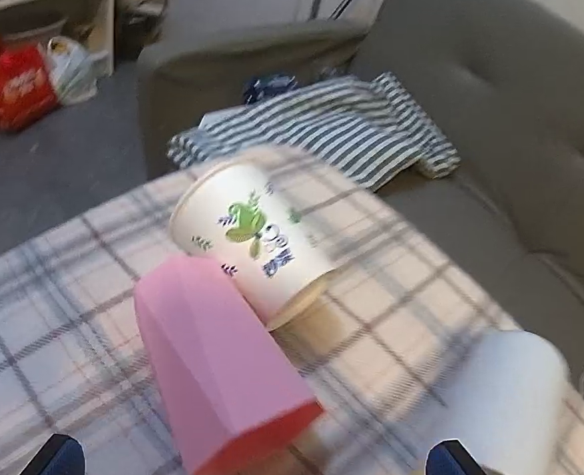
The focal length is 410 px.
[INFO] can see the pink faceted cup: Yes
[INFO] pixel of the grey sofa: (557, 139)
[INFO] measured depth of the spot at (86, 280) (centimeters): 23
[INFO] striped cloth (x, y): (324, 126)
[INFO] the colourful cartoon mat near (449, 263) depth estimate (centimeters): Colourful cartoon mat not found
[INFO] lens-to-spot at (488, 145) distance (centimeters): 79
